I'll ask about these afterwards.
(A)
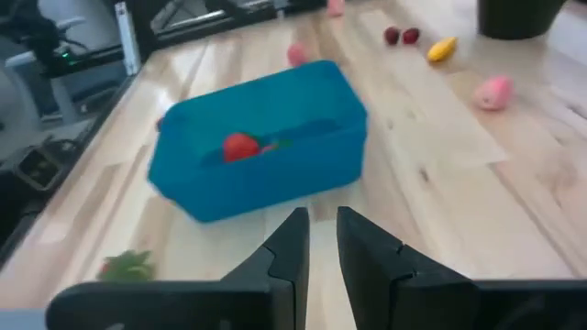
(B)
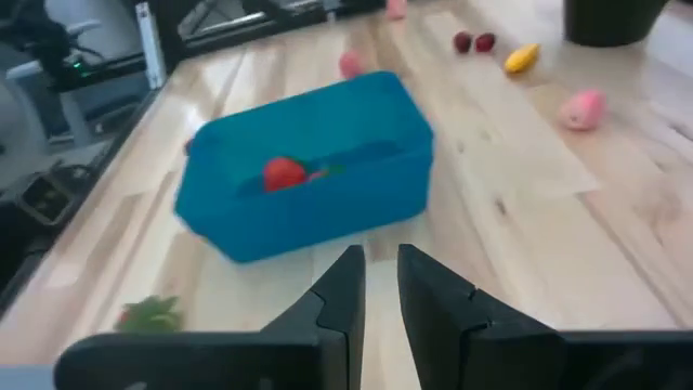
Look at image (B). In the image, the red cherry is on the right.
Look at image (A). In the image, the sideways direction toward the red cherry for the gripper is right.
